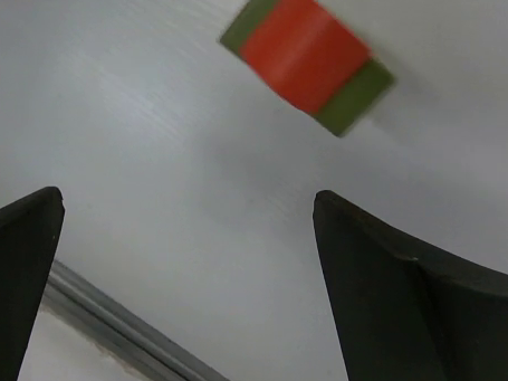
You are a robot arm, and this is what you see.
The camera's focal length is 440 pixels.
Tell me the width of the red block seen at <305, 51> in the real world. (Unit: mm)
about 35 millimetres
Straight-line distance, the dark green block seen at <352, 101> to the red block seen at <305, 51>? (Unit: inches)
about 1.2 inches
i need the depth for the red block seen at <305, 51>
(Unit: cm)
about 14.2 centimetres
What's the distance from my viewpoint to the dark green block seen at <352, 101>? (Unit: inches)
about 6.2 inches
